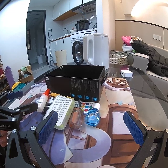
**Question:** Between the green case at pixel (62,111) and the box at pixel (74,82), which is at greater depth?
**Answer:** The box

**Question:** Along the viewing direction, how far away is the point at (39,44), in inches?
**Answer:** About 130.9 in

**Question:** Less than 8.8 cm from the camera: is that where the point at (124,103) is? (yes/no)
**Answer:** No

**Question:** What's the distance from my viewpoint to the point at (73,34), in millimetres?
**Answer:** About 1467 mm

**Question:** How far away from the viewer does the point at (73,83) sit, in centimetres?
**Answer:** About 20.1 cm

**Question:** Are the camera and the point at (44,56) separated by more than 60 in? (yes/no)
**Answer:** Yes

